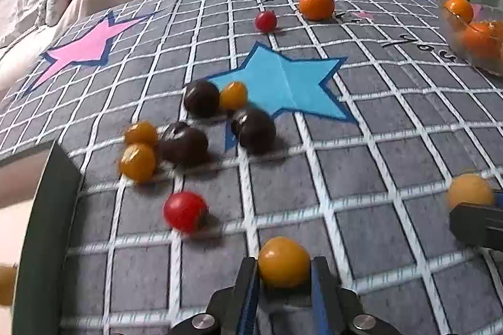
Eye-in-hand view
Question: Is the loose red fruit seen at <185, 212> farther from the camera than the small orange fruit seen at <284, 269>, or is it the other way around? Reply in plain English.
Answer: The loose red fruit is farther.

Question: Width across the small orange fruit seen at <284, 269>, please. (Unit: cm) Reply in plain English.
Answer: Best guess: 2.1cm.

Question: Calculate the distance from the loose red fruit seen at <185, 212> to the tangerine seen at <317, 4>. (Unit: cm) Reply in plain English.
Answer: Around 25.5cm, point to point.

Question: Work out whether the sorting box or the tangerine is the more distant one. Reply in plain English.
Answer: the tangerine

